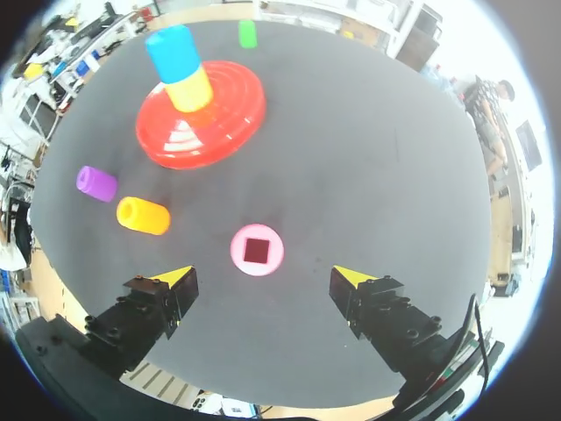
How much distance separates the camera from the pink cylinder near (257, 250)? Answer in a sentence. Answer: The pink cylinder near (257, 250) sits about 119 millimeters away.
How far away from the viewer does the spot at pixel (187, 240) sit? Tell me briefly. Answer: Around 173 millimeters.
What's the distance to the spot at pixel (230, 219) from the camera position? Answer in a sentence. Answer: That's 178 millimeters.
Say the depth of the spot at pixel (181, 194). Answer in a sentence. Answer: It's roughly 183 millimeters from the lens.
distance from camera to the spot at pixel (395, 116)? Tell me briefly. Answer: Somewhere near 213 millimeters.
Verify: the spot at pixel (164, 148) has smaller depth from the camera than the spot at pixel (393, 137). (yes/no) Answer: yes
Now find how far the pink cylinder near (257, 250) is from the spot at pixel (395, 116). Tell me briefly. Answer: roughly 277 millimeters
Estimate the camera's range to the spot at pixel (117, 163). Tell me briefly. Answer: About 191 millimeters from the camera.
